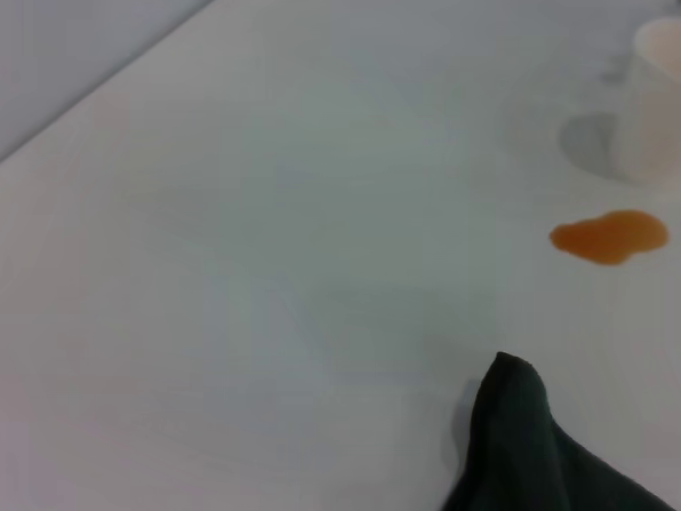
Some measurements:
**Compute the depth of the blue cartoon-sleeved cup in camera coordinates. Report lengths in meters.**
I can't find the blue cartoon-sleeved cup in this picture.

